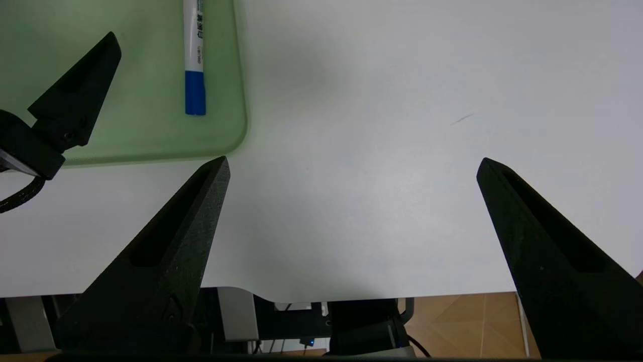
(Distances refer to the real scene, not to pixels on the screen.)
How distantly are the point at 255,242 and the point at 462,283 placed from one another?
228 mm

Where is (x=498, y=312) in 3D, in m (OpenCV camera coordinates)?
(0.649, 0.484, 1.204)

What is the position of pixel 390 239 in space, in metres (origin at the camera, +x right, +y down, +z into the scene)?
(0.069, 0.059, 0.341)

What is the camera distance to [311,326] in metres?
0.49

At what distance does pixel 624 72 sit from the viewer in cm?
29.7

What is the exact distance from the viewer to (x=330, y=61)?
297 mm

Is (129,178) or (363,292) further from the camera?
(363,292)

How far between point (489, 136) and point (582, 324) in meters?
0.28

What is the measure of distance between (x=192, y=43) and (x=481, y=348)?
55.77 inches

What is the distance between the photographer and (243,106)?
1.001ft

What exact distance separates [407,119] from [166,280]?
10.88 inches

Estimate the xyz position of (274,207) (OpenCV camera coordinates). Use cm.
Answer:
(-5.0, 2.5, 33.3)

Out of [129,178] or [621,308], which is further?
[129,178]

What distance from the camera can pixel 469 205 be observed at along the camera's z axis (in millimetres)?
331

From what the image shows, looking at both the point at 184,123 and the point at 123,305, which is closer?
the point at 123,305

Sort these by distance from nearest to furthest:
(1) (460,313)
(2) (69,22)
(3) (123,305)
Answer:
(3) (123,305)
(2) (69,22)
(1) (460,313)

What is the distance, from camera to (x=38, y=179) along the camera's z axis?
0.606ft

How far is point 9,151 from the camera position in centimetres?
15.4

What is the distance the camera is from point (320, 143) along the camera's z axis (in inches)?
12.43

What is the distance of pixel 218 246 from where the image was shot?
13.54 inches

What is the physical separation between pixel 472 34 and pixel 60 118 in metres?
0.31

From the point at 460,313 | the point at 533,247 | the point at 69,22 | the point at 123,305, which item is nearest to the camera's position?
the point at 123,305

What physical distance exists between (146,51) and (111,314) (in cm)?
29.9
